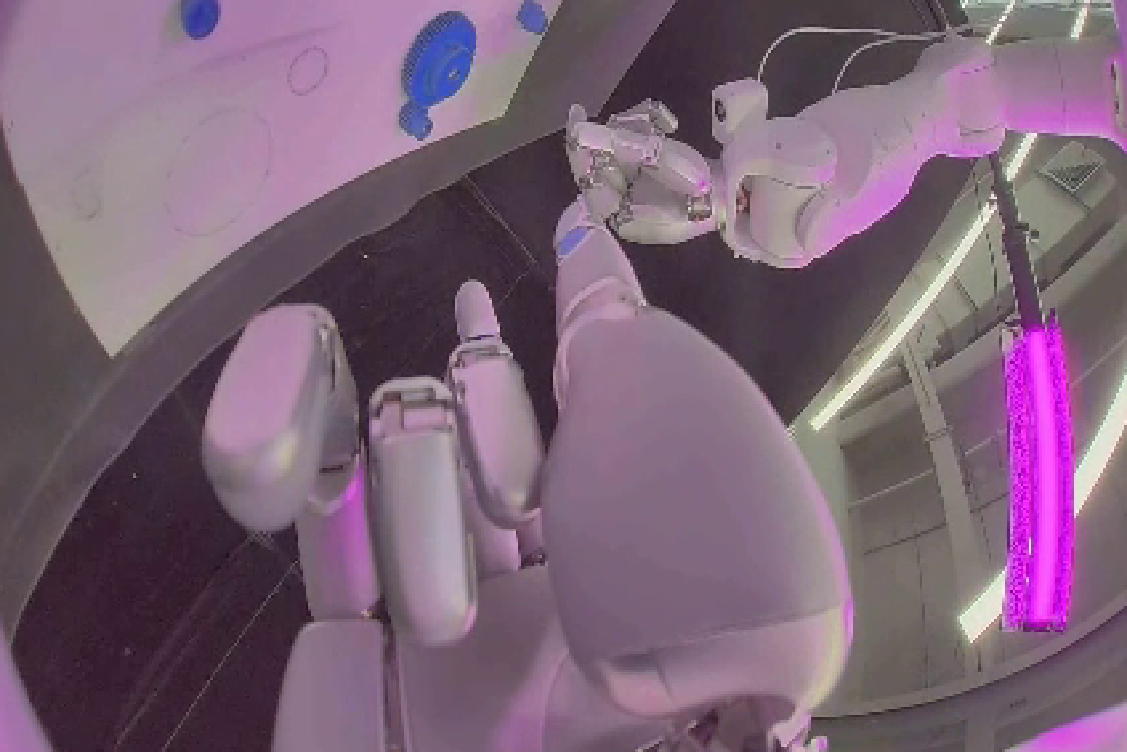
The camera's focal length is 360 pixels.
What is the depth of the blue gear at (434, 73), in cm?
21.1
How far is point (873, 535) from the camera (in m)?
2.035
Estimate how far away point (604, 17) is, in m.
0.392
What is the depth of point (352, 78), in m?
0.161
